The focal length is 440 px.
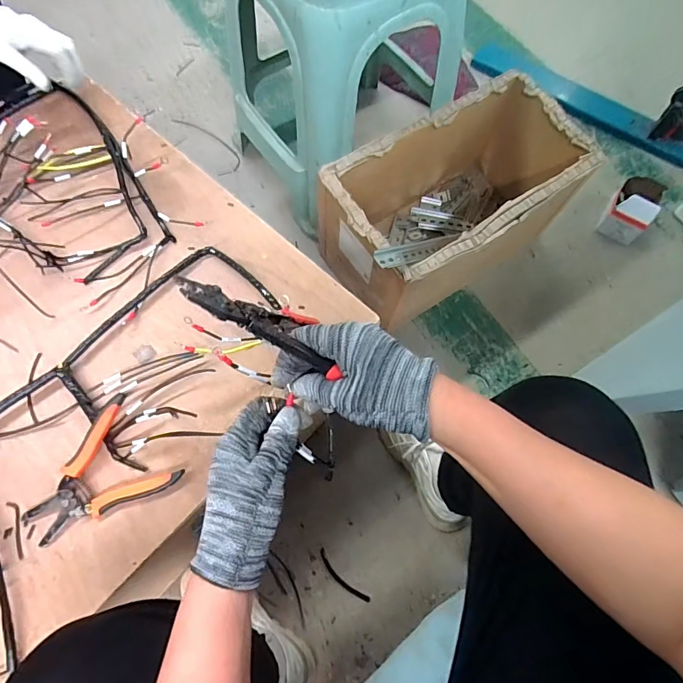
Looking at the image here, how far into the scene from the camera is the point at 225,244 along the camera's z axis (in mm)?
612

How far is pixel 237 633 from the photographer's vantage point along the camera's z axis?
300 millimetres

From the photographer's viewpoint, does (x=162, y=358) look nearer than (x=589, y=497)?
No

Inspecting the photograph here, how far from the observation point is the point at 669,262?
0.991 meters

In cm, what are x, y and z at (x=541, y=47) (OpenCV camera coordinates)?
(60.3, -88.4, 132.4)

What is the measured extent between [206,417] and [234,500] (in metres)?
0.237

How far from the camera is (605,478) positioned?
0.302 meters

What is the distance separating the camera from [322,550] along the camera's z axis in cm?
74.8

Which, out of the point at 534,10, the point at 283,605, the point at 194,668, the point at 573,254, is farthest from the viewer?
the point at 534,10

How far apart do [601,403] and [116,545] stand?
511 mm

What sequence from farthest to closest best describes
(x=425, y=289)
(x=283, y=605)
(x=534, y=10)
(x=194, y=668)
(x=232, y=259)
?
(x=534, y=10)
(x=425, y=289)
(x=283, y=605)
(x=232, y=259)
(x=194, y=668)

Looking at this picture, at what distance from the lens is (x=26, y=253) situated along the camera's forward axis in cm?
58.0

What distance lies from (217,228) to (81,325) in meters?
0.218

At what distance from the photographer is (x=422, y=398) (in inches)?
11.72

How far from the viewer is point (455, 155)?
908 mm

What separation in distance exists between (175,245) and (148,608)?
1.425ft

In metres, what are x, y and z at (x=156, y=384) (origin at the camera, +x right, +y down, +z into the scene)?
(-0.223, 0.052, 0.531)

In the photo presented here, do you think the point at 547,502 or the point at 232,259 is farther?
the point at 232,259

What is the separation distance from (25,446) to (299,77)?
641 millimetres

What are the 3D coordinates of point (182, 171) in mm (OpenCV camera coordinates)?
(-234, -251, 649)

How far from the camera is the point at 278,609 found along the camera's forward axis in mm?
716

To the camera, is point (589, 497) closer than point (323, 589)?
Yes

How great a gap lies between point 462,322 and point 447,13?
0.534 meters
